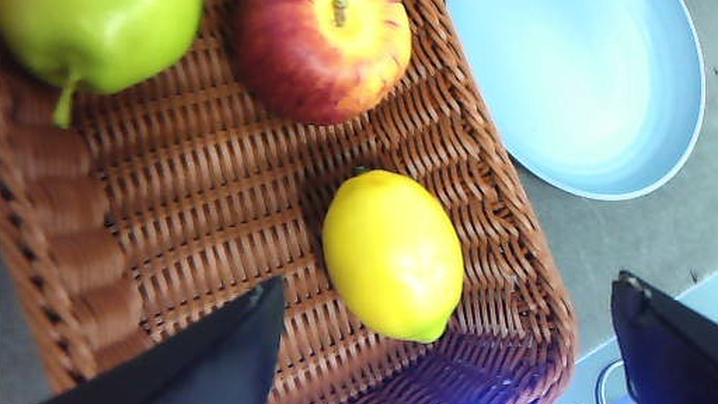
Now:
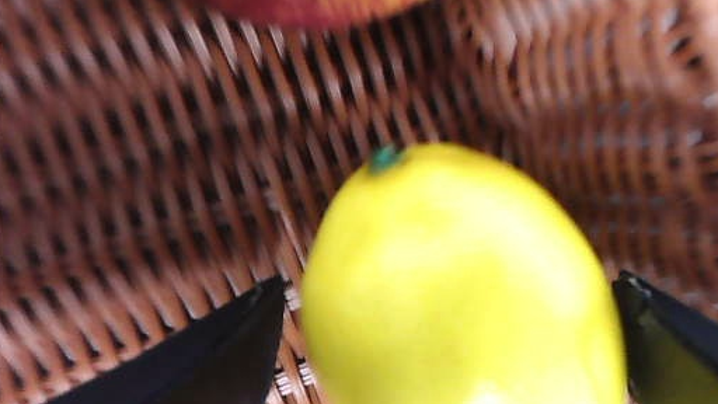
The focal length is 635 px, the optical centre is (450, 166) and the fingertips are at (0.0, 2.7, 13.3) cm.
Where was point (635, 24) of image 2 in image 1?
[448, 120]
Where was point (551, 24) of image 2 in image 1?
[414, 128]
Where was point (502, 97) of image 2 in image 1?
[395, 164]
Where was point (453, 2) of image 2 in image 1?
[369, 125]
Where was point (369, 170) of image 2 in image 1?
[354, 174]
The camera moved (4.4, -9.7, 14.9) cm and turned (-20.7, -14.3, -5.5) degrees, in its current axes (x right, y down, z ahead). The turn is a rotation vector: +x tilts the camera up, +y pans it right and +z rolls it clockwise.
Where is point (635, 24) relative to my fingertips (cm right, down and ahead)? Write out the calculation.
Match in image 1: (448, 120)
Lens distortion: small
Corrected for the turn = (448, 120) rotated by (20.7, 14.3, 5.5) degrees = (637, -127)
Shift in y = -127 - 24 = -151 px
Pixels from centre = -127 - 166 = -293 px
Depth = (focal length · move down - pixels from centre · move ahead) / shift = (635 · (-9.7) - (-293) · 14.9) / (-151) = (-6159.5 - (-4365.7)) / (-151) = -1793.8 / (-151) = 11.9 cm
Right of the camera = (x - centre x) · depth / focal length = (635 - 450) · 11.9 / 635 = 3.5 cm
Down from the camera = (y - centre y) · depth / focal length = (24 - 166) · 11.9 / 635 = -2.7 cm
Offset = (right, down, depth) - fingertips = (3.5, -2.7, 11.9) - (0.0, 2.7, 13.3) = (3.5, -5.4, -1.4) cm
Is that point where the fingertips would close? no
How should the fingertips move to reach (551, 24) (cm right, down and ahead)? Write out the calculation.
Match in image 1: (414, 128)
Lens distortion: small
Corrected for the turn = (414, 128) rotated by (20.7, 14.3, 5.5) degrees = (596, -118)
Shift in y = -118 - 24 = -142 px
Pixels from centre = -118 - 166 = -284 px
Depth = (focal length · move down - pixels from centre · move ahead) / shift = (635 · (-9.7) - (-284) · 14.9) / (-142) = (-6159.5 - (-4231.6)) / (-142) = -1927.9 / (-142) = 13.6 cm
Right of the camera = (x - centre x) · depth / focal length = (551 - 450) · 13.6 / 635 = 2.2 cm
Down from the camera = (y - centre y) · depth / focal length = (24 - 166) · 13.6 / 635 = -3.0 cm
Offset = (right, down, depth) - fingertips = (2.2, -3.0, 13.6) - (0.0, 2.7, 13.3) = (2.2, -5.7, 0.3) cm
Is that point where the fingertips would close? no
